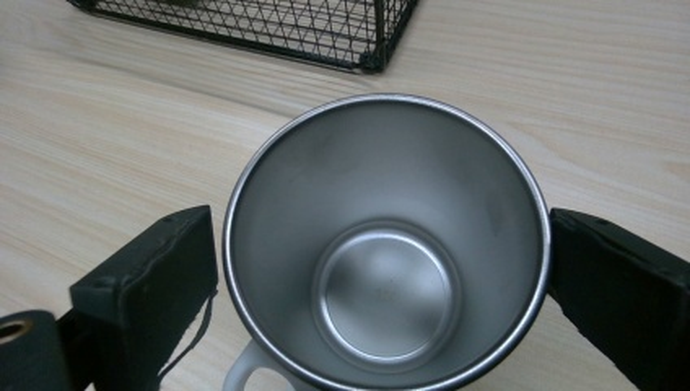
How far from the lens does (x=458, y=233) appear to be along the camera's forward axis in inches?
4.31

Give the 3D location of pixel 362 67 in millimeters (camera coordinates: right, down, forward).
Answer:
(13, -91, 252)

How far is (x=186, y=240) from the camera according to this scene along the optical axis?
7.5cm

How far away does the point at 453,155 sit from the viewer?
0.101 metres

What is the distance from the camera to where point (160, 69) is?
0.288 m

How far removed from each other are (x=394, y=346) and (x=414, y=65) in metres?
0.204

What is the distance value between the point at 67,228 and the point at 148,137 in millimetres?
79

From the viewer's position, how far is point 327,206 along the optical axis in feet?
0.384

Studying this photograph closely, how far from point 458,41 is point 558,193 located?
13.4cm

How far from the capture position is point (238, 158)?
0.235m

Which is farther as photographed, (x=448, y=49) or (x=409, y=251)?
(x=448, y=49)

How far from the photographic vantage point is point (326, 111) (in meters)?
0.100

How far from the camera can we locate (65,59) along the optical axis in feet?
1.018

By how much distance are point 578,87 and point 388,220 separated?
0.189 m

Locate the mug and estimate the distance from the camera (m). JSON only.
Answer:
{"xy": [386, 245], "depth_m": 0.124}

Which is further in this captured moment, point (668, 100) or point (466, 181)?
point (668, 100)

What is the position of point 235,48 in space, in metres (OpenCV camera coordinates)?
(-0.089, -0.120, 0.287)

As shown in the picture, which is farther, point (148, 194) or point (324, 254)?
point (148, 194)
